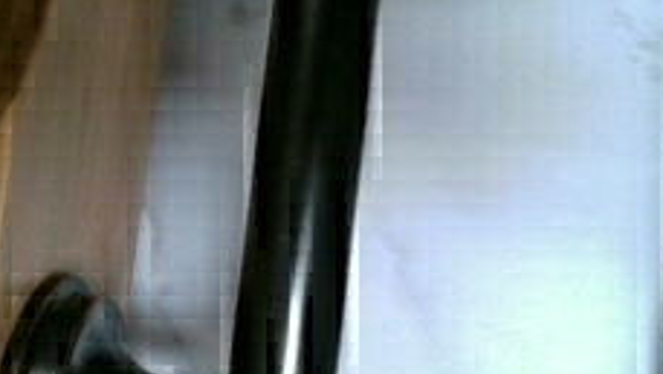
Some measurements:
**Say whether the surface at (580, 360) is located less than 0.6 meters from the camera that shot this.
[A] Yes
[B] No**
[A] Yes

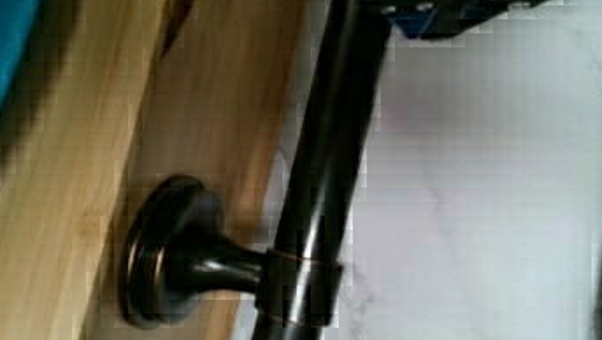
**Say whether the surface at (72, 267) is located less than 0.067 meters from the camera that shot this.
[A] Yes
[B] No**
[B] No

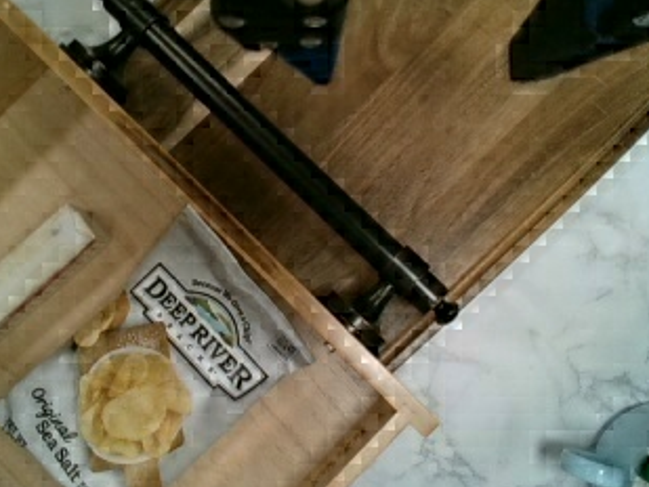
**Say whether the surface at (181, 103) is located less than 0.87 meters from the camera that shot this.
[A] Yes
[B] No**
[A] Yes

